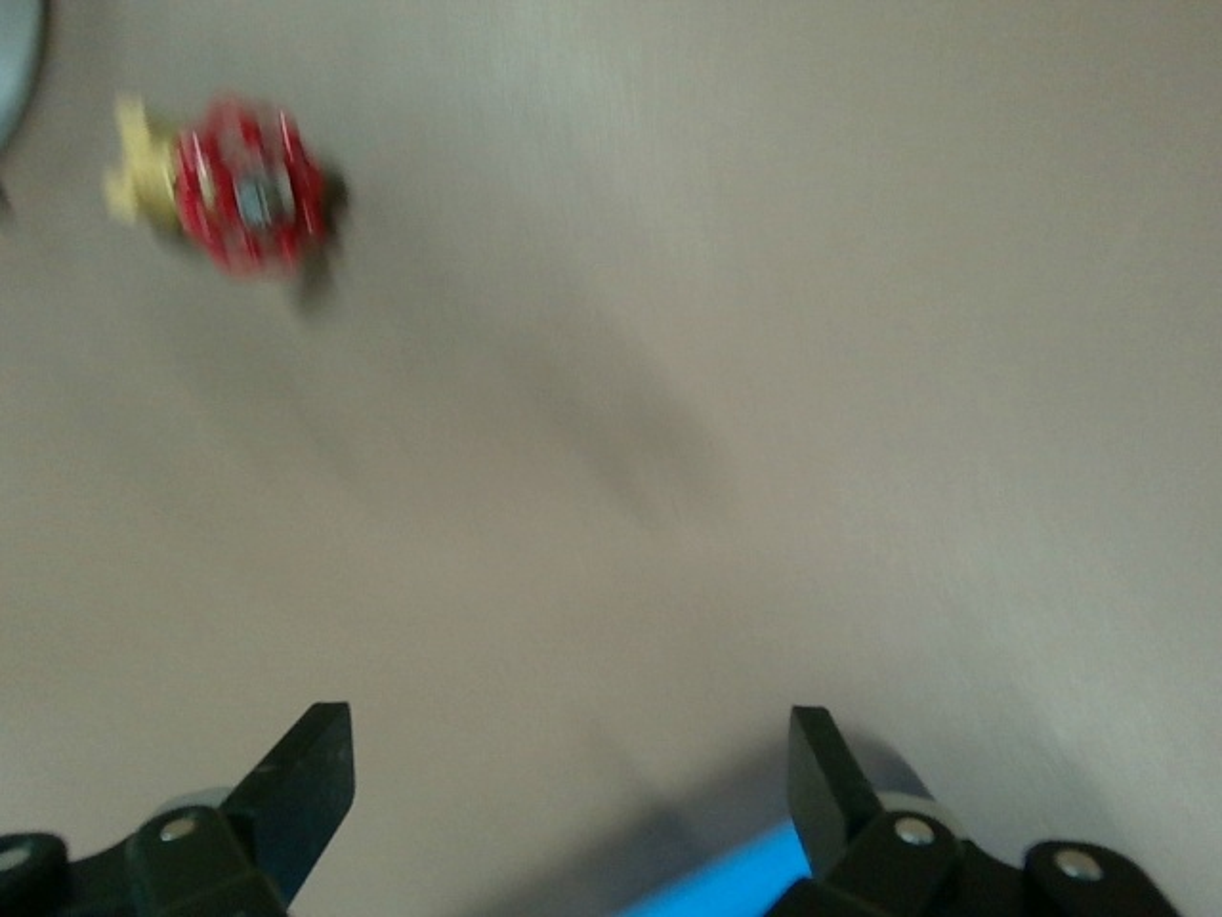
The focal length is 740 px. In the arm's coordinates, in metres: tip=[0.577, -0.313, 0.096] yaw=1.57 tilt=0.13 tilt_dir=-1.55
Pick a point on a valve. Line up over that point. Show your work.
Valve: at (239, 165)
Where the gripper would land: (626, 616)
Error right in the picture ~ -0.112 m
Error up in the picture ~ 0.151 m
Picture right, in the arm's axes = (cos(yaw), sin(yaw)) = (cos(1.57), sin(1.57)) = (0.001, 1.000)
Picture up, in the arm's axes = (-sin(yaw), cos(yaw)) = (-1.000, 0.001)
Move = error right * picture right + error up * picture up = -0.112 * (0.001, 1.000) + 0.151 * (-1.000, 0.001) = (-0.151, -0.112) m
Goal = tip + move = (0.577, -0.313) + (-0.151, -0.112) = (0.426, -0.425) m
Length of the move = sqrt((-0.151)**2 + (-0.112)**2) = 0.188 m
Lined up to begin with (within 0.02 m)? 0.188 >= 0.02, so no
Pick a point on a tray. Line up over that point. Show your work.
Tray: at (745, 887)
Where the gripper would land: (626, 616)
Error right in the picture ~ 0.041 m
Error up in the picture ~ -0.078 m
Picture right, in the arm's axes = (cos(yaw), sin(yaw)) = (cos(1.57), sin(1.57)) = (0.001, 1.000)
Picture up, in the arm's axes = (-sin(yaw), cos(yaw)) = (-1.000, 0.001)
Move = error right * picture right + error up * picture up = 0.041 * (0.001, 1.000) + (-0.078) * (-1.000, 0.001) = (0.078, 0.041) m
Goal = tip + move = (0.577, -0.313) + (0.078, 0.041) = (0.655, -0.272) m
Length of the move = sqrt(0.078**2 + 0.041**2) = 0.088 m
Lined up to begin with (within 0.02 m)? 0.088 >= 0.02, so no
